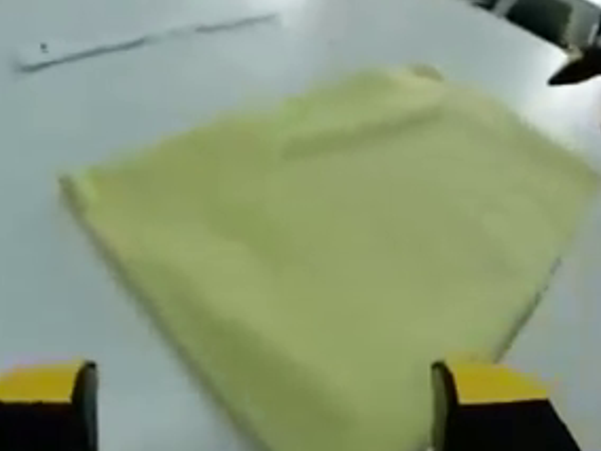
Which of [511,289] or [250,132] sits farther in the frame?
[250,132]

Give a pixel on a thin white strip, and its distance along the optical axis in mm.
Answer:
[140, 37], 389 mm

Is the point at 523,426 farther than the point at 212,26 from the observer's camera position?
No

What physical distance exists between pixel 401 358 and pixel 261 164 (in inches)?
5.66

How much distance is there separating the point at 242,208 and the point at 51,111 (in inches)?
6.70

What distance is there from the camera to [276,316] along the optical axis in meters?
0.19

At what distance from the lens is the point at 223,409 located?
6.49 inches

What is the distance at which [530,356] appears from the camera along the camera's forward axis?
8.00 inches

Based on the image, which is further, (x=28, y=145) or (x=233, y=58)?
(x=233, y=58)

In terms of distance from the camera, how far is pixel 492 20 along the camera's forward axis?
66.3 cm

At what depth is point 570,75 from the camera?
1.050 ft

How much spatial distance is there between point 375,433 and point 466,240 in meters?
0.14

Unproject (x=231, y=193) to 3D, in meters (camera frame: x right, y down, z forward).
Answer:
(-0.038, -0.018, 0.248)

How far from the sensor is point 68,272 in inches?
7.65

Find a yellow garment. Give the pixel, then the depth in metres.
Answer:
[337,240], 0.235 metres

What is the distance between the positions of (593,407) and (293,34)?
16.90 inches

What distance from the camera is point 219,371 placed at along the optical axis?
0.566 ft

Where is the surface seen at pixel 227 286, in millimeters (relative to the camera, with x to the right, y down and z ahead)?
(-33, 28, 201)

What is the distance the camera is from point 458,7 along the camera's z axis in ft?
2.20
